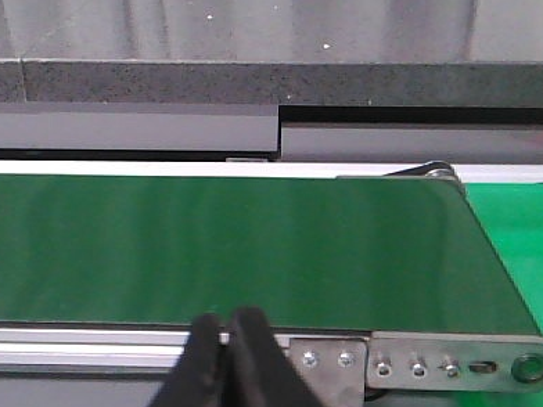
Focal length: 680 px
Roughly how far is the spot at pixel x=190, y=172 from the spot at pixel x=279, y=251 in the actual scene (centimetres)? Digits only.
25.2

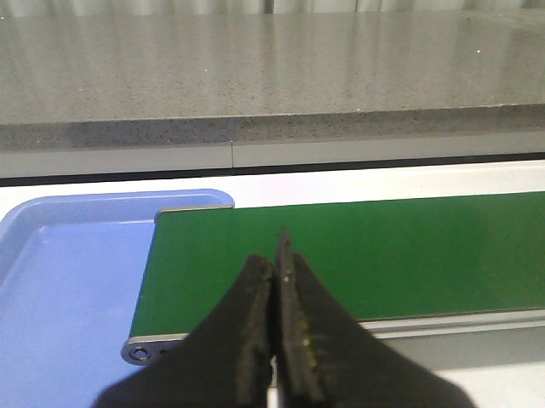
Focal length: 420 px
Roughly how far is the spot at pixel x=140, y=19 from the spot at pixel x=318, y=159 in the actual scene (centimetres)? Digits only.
66.9

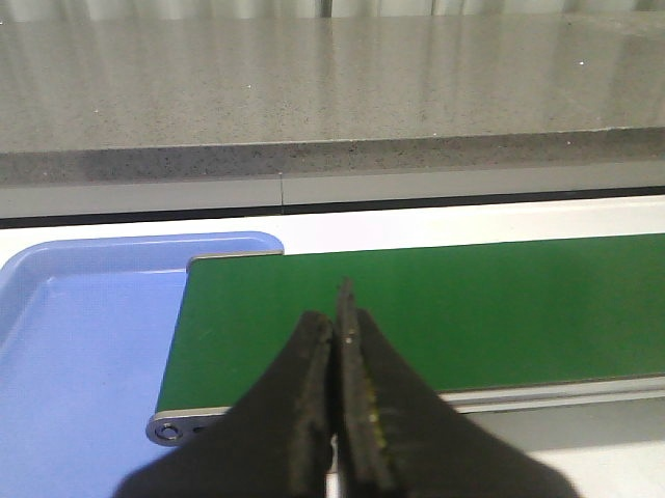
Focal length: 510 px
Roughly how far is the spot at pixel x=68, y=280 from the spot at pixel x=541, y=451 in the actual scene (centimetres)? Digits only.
44.7

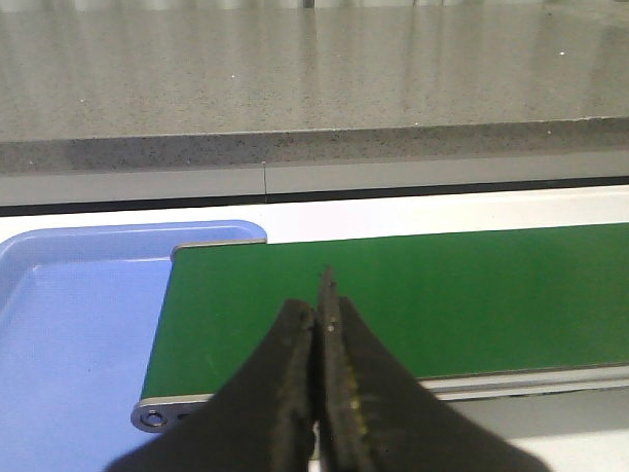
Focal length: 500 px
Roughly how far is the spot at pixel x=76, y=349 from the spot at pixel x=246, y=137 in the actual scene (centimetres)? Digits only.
27.3

